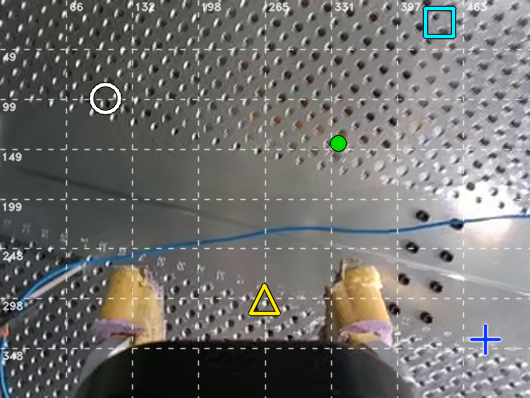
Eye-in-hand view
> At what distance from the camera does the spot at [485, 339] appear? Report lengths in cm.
47 centimeters
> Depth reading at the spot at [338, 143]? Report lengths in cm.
45 centimeters
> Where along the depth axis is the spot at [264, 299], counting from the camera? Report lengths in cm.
48 centimeters
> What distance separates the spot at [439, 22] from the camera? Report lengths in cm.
43 centimeters
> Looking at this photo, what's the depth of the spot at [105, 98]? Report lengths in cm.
46 centimeters
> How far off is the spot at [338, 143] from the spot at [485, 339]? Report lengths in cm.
23 centimeters
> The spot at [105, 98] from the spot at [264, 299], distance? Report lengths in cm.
24 centimeters
